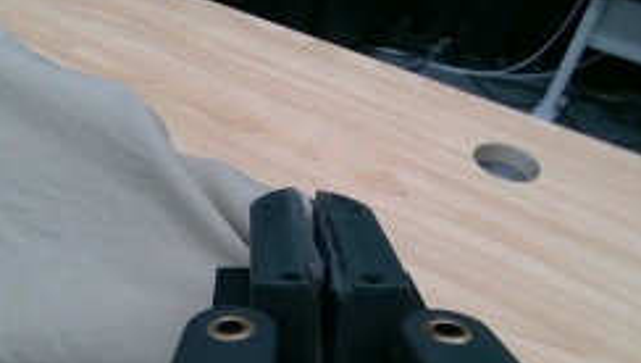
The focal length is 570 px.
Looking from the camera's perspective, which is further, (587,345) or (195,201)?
(587,345)

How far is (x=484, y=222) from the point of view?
1.275 ft

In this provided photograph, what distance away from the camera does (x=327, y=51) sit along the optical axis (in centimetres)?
56.5

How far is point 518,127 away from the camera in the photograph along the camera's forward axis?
1.626 feet

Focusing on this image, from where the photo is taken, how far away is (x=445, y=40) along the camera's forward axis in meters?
2.186

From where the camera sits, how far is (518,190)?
1.383ft

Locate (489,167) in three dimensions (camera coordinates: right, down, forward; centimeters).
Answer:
(12.5, -1.0, 44.4)

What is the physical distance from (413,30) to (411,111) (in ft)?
5.958

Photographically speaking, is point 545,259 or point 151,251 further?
point 545,259

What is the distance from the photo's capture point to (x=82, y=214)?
136mm

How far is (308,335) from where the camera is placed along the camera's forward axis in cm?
7.8

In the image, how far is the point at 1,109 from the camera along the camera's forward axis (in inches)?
6.11

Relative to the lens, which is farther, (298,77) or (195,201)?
(298,77)

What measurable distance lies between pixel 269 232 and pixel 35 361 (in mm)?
60

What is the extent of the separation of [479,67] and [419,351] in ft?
7.108

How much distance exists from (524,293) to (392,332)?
288mm

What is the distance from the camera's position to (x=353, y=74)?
20.93 inches

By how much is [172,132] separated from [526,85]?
6.080ft

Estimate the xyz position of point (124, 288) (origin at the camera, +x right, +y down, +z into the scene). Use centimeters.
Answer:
(-4.4, 2.4, 12.3)

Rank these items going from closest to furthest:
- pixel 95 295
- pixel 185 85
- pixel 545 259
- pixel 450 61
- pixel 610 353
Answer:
pixel 95 295
pixel 610 353
pixel 545 259
pixel 185 85
pixel 450 61

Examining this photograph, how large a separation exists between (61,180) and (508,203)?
33.0 cm

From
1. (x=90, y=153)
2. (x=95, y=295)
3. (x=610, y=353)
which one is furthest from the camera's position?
(x=610, y=353)

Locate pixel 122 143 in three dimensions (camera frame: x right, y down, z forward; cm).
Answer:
(-5.2, -1.0, 14.7)
